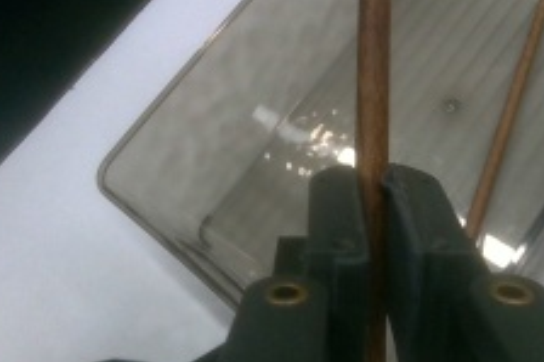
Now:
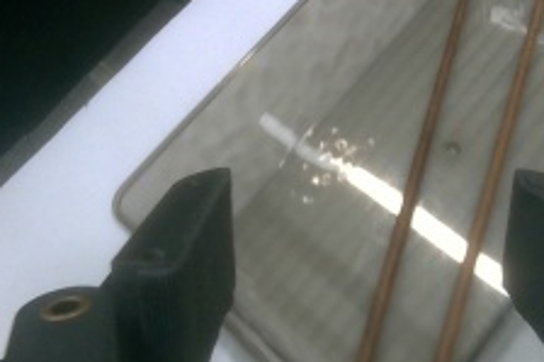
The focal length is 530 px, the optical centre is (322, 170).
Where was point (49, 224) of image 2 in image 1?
[39, 212]
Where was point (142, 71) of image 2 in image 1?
[126, 51]
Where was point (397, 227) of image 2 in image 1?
hidden
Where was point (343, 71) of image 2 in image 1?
[333, 34]
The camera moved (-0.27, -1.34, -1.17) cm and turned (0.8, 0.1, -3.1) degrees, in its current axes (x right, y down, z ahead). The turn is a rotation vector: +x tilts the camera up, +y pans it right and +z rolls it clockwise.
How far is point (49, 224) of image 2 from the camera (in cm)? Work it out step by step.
Same point in image 1: (39, 212)
Lens distortion: small
Without the rotation = (39, 212) rotated by (-0.8, -0.1, 3.1) degrees = (35, 204)
Parallax in y = 204 - 224 = -20 px
Pixels from centre = 204 - 170 = 34 px
Depth = (focal length * move down - pixels from centre * move ahead) / parallax = (530 * (-1.34) - 34 * (-1.17)) / (-20) = (-710.2 - (-39.78)) / (-20) = -670.42 / (-20) = 33.5 cm
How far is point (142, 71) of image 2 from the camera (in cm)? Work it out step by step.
Same point in image 1: (126, 51)
Lens distortion: small
Without the rotation = (126, 51) rotated by (-0.8, -0.1, 3.1) degrees = (132, 48)
Parallax in y = 48 - 71 = -23 px
Pixels from centre = 48 - 170 = -122 px
Depth = (focal length * move down - pixels from centre * move ahead) / parallax = (530 * (-1.34) - (-122) * (-1.17)) / (-23) = (-710.2 - 142.74) / (-23) = -852.94 / (-23) = 37.1 cm
